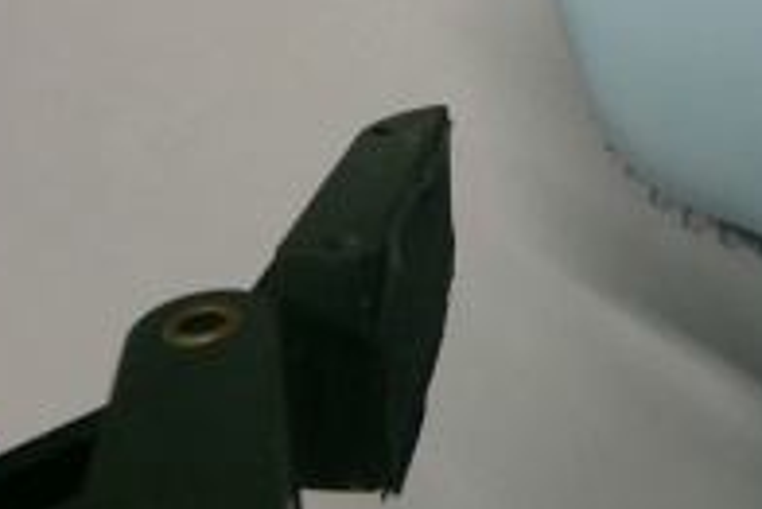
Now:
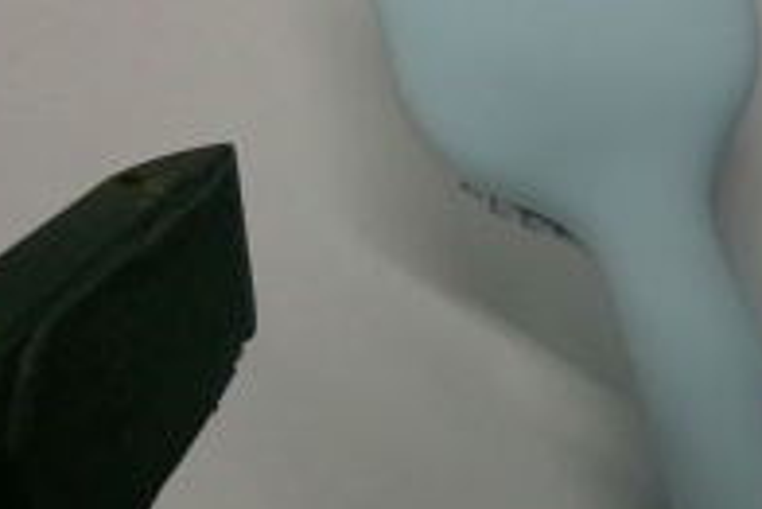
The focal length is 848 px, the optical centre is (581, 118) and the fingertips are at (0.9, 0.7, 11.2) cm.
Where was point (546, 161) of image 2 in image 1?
[755, 166]
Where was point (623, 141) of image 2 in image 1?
out of view
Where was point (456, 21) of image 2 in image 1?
[652, 16]
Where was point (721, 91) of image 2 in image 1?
out of view
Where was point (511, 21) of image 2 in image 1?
[712, 14]
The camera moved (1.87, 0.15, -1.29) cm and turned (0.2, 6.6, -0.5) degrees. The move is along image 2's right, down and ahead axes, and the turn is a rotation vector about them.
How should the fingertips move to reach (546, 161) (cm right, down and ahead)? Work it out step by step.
Same point in image 1: (755, 166)
Lens distortion: small
Without the rotation = (755, 166) rotated by (-0.2, -6.6, 0.5) degrees = (655, 169)
Shift in x = 655 - 546 = 109 px
Pixels from centre = 655 - 581 = 74 px
Depth = (focal length × move right - pixels from centre × move ahead) / shift = (848 × 1.87 - 74 × (-1.29)) / 109 = (1585.76 - (-95.46)) / 109 = 1681.22 / 109 = 15.4 cm
Right of the camera = (x - centre x) × depth / focal length = (546 - 581) × 15.4 / 848 = -0.6 cm
Down from the camera = (y - centre y) × depth / focal length = (161 - 118) × 15.4 / 848 = 0.8 cm
From the fingertips = (right, down, depth) - fingertips = (-0.6, 0.8, 15.4) - (0.9, 0.7, 11.2) = (-1.5, 0.1, 4.2) cm
Between the fingers? no
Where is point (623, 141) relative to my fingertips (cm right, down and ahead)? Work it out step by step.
Same point in image 1: out of view, so can't triangulate
Estimated depth ≈ 14.6 cm
Right of the camera = (x - centre x) × depth / focal length = (623 - 581) × 14.6 / 848 = 0.7 cm
Down from the camera = (y - centre y) × depth / focal length = (141 - 118) × 14.6 / 848 = 0.4 cm
From the fingertips = (right, down, depth) - fingertips = (0.7, 0.4, 14.6) - (0.9, 0.7, 11.2) = (-0.2, -0.3, 3.4) cm
Between the fingers? no
